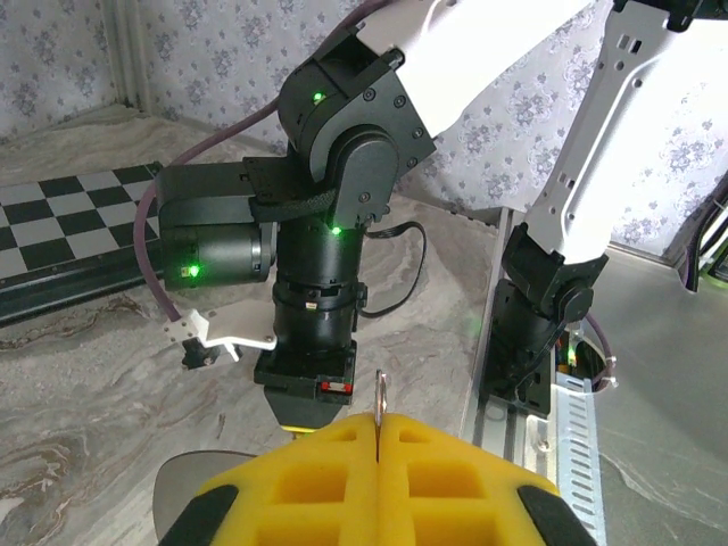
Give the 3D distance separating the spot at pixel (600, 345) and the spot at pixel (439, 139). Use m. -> That's roughly 0.402 metres.
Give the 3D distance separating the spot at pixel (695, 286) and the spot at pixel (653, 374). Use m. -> That's roughly 0.244 metres.
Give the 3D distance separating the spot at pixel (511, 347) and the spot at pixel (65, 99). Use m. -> That's roughly 0.807 metres.
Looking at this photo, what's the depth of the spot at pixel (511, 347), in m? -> Approximately 0.480 metres.
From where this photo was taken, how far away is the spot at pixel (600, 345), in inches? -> Looks like 21.1 inches.
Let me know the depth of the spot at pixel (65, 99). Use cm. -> Around 74.3 centimetres.
